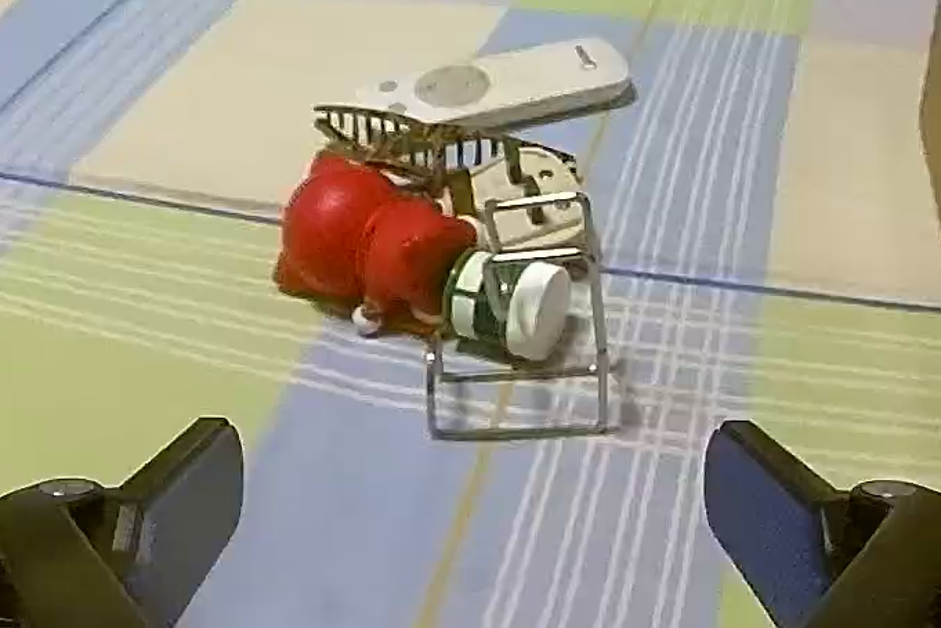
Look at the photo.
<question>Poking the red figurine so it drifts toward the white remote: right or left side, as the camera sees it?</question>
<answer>left</answer>
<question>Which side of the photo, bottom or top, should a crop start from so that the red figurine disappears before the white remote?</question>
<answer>bottom</answer>
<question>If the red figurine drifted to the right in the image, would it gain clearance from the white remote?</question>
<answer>no</answer>
